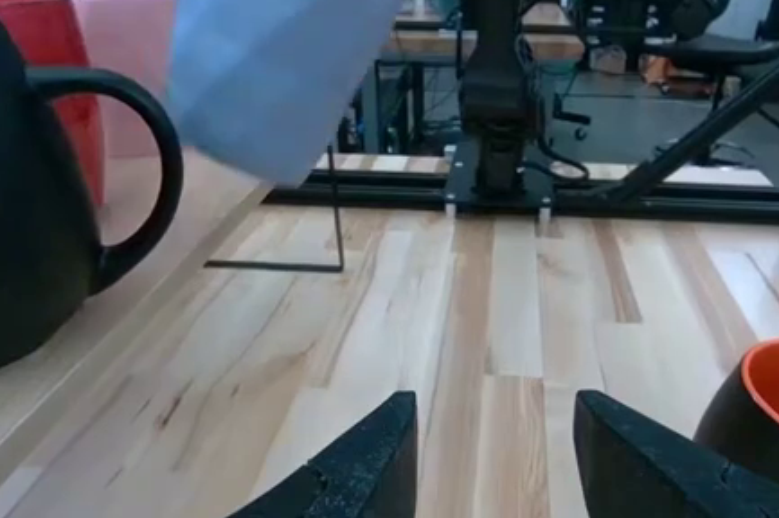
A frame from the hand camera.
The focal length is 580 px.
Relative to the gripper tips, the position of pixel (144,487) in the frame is lower.
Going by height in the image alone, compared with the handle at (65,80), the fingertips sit lower.
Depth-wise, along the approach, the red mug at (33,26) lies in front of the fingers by 19cm.
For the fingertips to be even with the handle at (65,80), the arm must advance 11cm.
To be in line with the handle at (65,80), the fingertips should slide 13cm to the left.
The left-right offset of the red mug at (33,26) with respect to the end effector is 20cm to the left.
